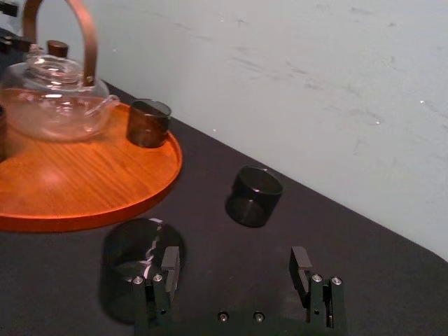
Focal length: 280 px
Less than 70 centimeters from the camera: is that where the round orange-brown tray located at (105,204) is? yes
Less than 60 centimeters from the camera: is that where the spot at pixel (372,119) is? yes
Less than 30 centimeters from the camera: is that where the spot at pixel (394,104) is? no
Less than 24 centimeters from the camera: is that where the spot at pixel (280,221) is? no
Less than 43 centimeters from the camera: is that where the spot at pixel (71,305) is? yes
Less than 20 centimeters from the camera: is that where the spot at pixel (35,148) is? no
